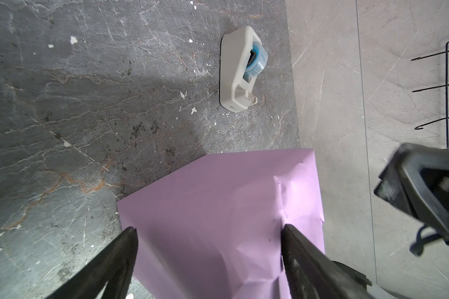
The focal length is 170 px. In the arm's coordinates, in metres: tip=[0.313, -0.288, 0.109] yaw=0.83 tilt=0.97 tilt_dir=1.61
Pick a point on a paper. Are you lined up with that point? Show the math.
Paper: pixel (216, 197)
Where the gripper would land if lowered straight down: (207, 238)
Gap right in the picture ≈ 0.007 m
Gap up in the picture ≈ 0.021 m
Picture right, in the arm's axes = (cos(yaw), sin(yaw)) = (cos(0.83), sin(0.83)) = (0.675, 0.738)
Picture up, in the arm's axes = (-sin(yaw), cos(yaw)) = (-0.738, 0.675)
Move = gap right * picture right + gap up * picture up = 0.007 * (0.675, 0.738) + 0.021 * (-0.738, 0.675) = (-0.011, 0.019) m
Goal = tip + move = (0.313, -0.288) + (-0.011, 0.019) = (0.302, -0.269) m
Length of the move = sqrt((-0.011)^2 + 0.019^2) = 0.022 m
Lined up (within 0.02 m)? 0.022 >= 0.02, so no
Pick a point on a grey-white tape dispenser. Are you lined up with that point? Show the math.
Grey-white tape dispenser: pixel (239, 72)
Where the gripper would land if lowered straight down: (207, 238)
Gap right in the picture ≈ 0.131 m
Gap up in the picture ≈ 0.173 m
Picture right, in the arm's axes = (cos(yaw), sin(yaw)) = (cos(0.83), sin(0.83)) = (0.675, 0.738)
Picture up, in the arm's axes = (-sin(yaw), cos(yaw)) = (-0.738, 0.675)
Move = gap right * picture right + gap up * picture up = 0.131 * (0.675, 0.738) + 0.173 * (-0.738, 0.675) = (-0.039, 0.213) m
Goal = tip + move = (0.313, -0.288) + (-0.039, 0.213) = (0.274, -0.075) m
Length of the move = sqrt((-0.039)^2 + 0.213^2) = 0.217 m
Lined up (within 0.02 m)? 0.217 >= 0.02, so no
